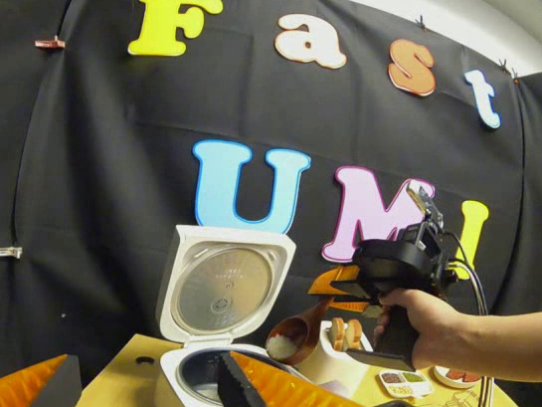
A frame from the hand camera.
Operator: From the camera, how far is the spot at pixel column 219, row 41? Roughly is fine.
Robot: Approx. 88cm.
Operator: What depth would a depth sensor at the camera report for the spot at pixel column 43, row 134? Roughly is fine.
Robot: Approx. 72cm.
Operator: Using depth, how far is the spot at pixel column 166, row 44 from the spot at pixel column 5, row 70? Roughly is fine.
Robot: Approx. 49cm.
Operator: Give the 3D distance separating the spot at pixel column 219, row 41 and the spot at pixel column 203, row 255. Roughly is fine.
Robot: Approx. 77cm.
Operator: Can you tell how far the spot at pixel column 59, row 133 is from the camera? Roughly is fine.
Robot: Approx. 75cm.
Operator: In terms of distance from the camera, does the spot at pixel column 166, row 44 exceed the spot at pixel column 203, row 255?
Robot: Yes.
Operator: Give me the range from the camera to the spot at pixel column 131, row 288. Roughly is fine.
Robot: Approx. 80cm.
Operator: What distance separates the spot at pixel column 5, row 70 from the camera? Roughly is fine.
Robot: Approx. 54cm.
